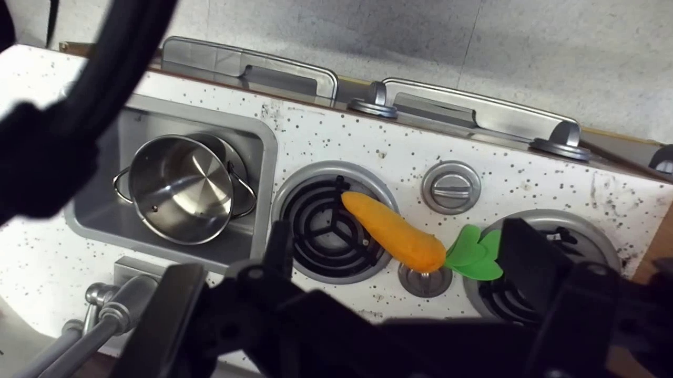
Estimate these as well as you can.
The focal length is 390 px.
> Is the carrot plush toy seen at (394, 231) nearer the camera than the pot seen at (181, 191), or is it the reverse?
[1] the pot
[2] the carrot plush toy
[2] the carrot plush toy
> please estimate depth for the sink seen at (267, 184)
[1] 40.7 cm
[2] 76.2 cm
[1] 40.7 cm
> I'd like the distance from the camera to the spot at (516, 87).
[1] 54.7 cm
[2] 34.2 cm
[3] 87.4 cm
[3] 87.4 cm
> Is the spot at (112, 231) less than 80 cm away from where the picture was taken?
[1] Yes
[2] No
[1] Yes
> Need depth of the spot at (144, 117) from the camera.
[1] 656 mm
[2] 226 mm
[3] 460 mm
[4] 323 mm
[3] 460 mm
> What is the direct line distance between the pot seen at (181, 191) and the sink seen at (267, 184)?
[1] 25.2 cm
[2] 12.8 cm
[2] 12.8 cm
